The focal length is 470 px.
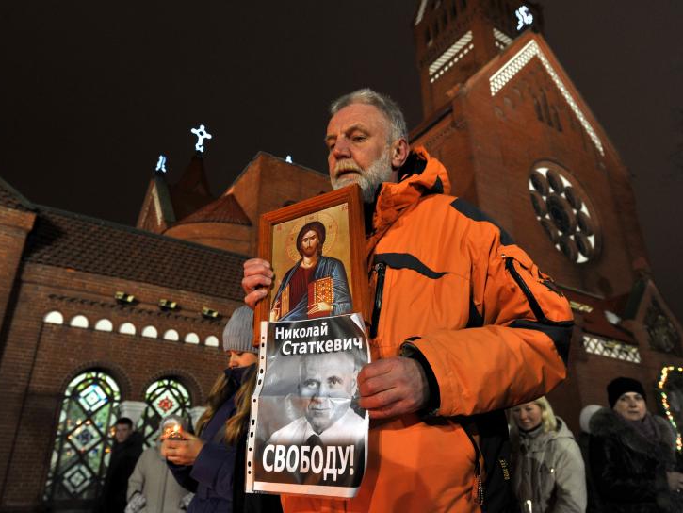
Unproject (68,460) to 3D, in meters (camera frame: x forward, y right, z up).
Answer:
(9.45, -5.45, -4.07)

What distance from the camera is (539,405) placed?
14.1ft

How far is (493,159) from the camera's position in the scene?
17.7 meters

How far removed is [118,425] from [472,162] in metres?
14.3

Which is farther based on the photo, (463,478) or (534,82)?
(534,82)

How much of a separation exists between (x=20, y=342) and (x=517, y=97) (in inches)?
801

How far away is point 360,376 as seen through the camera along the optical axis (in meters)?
1.14

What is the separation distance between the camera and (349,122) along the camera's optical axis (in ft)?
6.06

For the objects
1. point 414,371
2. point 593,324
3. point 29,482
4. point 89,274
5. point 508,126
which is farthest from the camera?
point 508,126

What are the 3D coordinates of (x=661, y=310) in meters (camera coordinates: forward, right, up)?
(17.21, 11.76, -1.99)

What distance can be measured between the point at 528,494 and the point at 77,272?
9.94 m

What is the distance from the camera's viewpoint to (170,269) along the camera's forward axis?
38.1 feet

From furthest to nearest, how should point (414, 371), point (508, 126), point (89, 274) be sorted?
point (508, 126)
point (89, 274)
point (414, 371)

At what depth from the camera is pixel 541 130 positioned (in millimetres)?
20998

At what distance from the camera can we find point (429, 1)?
32581 mm

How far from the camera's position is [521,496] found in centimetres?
411

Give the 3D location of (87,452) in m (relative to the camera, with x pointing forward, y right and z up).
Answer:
(9.66, -5.19, -3.99)

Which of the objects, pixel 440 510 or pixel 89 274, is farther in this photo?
pixel 89 274

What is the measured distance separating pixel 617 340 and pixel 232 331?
15714 millimetres

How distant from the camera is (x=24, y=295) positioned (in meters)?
9.78

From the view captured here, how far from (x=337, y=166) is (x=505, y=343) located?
0.92m

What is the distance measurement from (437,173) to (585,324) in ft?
50.3

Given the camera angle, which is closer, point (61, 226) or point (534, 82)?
point (61, 226)
